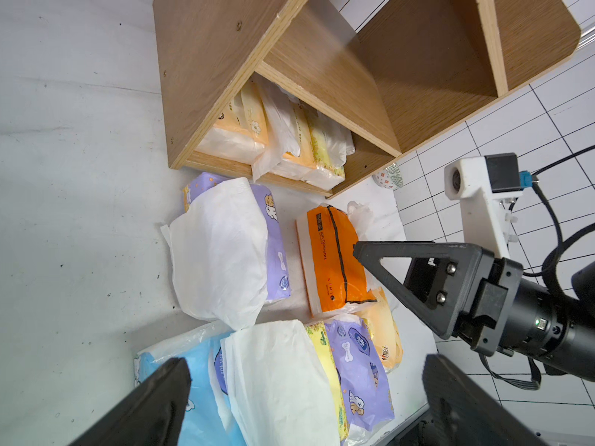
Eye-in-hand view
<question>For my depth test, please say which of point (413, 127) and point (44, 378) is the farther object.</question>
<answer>point (413, 127)</answer>
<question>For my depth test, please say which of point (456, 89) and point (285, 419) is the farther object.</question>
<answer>point (456, 89)</answer>
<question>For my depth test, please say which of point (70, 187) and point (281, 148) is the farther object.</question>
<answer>point (281, 148)</answer>
